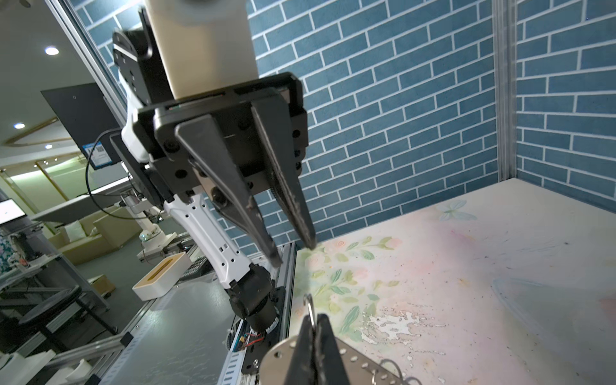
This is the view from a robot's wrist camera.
Question: Is the distance from the camera to point (x=420, y=149) smaller than the distance from the camera to point (x=480, y=262)?
Answer: no

Question: Estimate the distance from the camera to point (x=437, y=260). Answer in a sentence.
Answer: From the look of it, point (x=437, y=260) is 19.6 in from the camera.

Question: At what distance from the camera does point (x=189, y=143) appear? Answer in a sentence.
Answer: The distance from the camera to point (x=189, y=143) is 4.0 in.

Question: From the camera's viewpoint, is point (x=504, y=231) closer in than point (x=290, y=62)?
Answer: yes

Question: How far away does point (x=375, y=118) sit from the point where this was shot? Answer in a sentence.
Answer: The depth of point (x=375, y=118) is 25.4 in.

